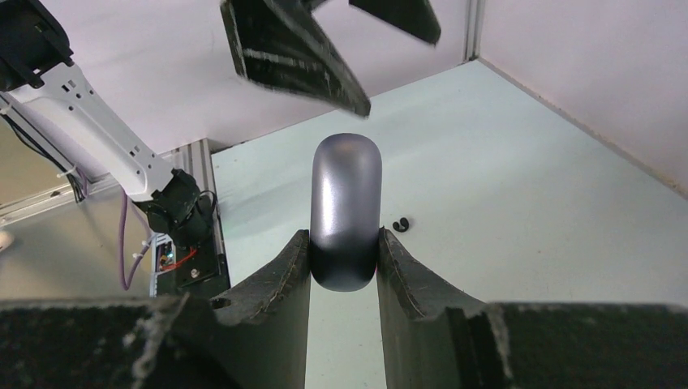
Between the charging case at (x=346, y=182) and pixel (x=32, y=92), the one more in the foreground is the charging case at (x=346, y=182).
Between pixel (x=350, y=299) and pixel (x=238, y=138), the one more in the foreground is pixel (x=350, y=299).
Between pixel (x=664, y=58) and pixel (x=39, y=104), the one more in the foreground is pixel (x=39, y=104).
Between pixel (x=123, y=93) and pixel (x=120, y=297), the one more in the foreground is pixel (x=120, y=297).
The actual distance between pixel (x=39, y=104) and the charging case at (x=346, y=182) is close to 18.3 in.
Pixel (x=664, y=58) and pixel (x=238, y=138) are 32.9 in apart.
